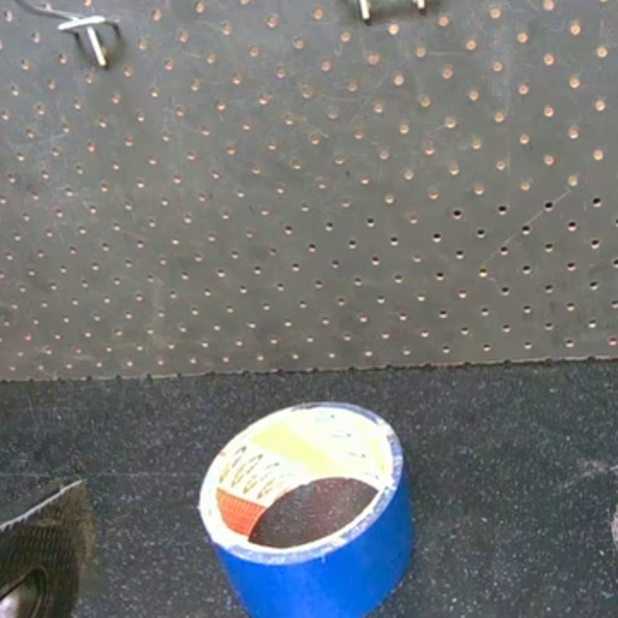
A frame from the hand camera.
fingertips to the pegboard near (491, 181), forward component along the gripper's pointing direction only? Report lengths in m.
0.240

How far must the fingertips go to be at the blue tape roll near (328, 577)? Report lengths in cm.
13.2

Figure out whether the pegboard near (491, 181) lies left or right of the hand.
right

